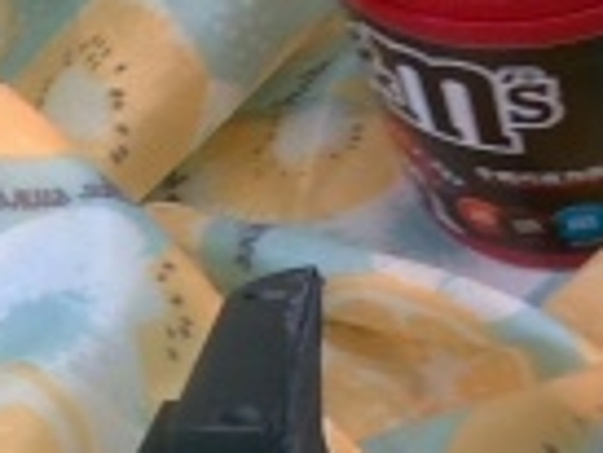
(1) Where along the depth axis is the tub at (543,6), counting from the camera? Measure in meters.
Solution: 0.115 meters
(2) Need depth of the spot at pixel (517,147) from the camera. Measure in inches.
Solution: 5.4 inches
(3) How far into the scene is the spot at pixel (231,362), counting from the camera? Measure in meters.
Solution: 0.082 meters
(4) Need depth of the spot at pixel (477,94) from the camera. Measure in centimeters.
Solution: 13.1 centimeters
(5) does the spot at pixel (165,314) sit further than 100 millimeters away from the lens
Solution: Yes
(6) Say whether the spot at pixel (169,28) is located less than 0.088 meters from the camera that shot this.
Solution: No
